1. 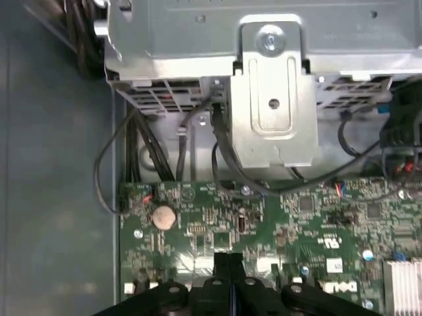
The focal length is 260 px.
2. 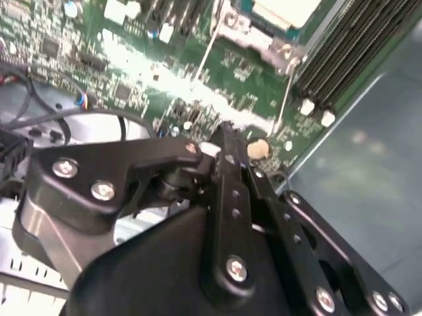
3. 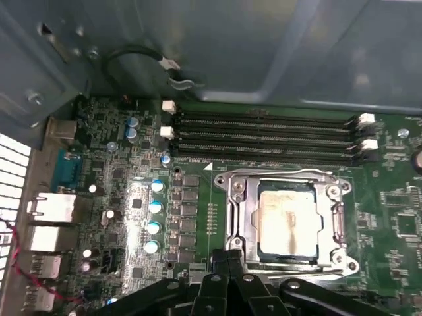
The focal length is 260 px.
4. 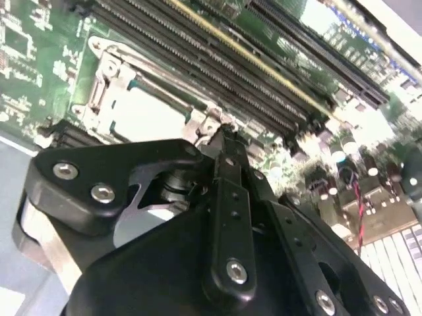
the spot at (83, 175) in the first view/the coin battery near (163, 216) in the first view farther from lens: the coin battery near (163, 216) in the first view
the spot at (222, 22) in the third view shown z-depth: 5 in
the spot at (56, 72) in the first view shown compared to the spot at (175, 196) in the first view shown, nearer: the spot at (56, 72) in the first view shown
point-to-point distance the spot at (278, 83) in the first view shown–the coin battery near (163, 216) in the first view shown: 6 in
